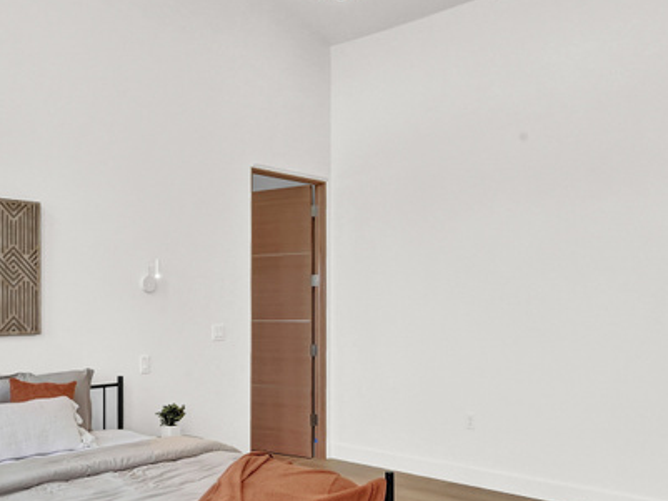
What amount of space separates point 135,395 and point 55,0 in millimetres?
2313

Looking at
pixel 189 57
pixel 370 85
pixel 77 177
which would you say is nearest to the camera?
pixel 77 177

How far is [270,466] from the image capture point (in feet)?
9.57

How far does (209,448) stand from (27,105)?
2.07m

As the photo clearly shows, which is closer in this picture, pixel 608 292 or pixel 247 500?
pixel 247 500

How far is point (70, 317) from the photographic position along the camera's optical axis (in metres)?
3.96

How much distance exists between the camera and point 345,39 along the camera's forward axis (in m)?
5.87

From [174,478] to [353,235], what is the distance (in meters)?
3.18

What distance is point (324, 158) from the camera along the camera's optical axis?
583 cm

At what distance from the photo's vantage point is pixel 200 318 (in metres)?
4.76

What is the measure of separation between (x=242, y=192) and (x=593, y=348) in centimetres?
244

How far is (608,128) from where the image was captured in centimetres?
469

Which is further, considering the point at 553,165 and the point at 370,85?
the point at 370,85

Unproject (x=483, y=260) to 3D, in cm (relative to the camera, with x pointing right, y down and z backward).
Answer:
(94, 9, -507)

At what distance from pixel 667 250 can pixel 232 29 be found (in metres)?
3.03

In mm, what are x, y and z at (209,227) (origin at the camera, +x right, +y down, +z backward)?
(-864, -145, -4860)

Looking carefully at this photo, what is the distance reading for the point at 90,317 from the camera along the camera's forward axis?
4073 mm

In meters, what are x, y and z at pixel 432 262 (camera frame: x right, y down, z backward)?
(0.64, 0.10, -5.29)

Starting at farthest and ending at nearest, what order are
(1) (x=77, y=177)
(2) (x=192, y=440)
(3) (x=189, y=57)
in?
(3) (x=189, y=57) > (1) (x=77, y=177) > (2) (x=192, y=440)

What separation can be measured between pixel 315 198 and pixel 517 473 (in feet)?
8.11

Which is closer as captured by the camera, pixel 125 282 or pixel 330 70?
pixel 125 282

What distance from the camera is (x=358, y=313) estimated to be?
18.5 feet

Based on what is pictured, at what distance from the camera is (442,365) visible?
519cm
